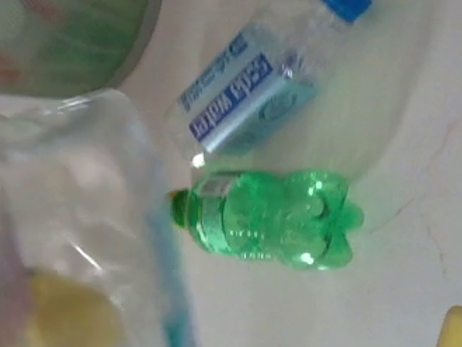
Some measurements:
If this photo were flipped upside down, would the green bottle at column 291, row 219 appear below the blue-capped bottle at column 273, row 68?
No

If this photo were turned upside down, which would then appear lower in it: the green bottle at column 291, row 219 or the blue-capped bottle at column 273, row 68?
The blue-capped bottle

